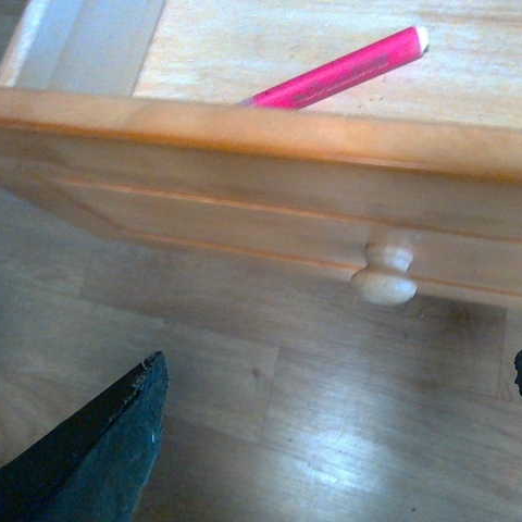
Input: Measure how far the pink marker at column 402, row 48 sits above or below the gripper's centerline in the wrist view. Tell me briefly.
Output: Target offset 5.5 cm up.
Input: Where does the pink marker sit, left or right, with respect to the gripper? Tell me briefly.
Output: Right, judging by the image.
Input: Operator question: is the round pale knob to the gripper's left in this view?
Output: No
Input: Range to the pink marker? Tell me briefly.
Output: It's roughly 23.0 cm from the lens.
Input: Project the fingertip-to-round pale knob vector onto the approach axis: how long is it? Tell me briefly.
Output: The round pale knob is 6.1 cm ahead.
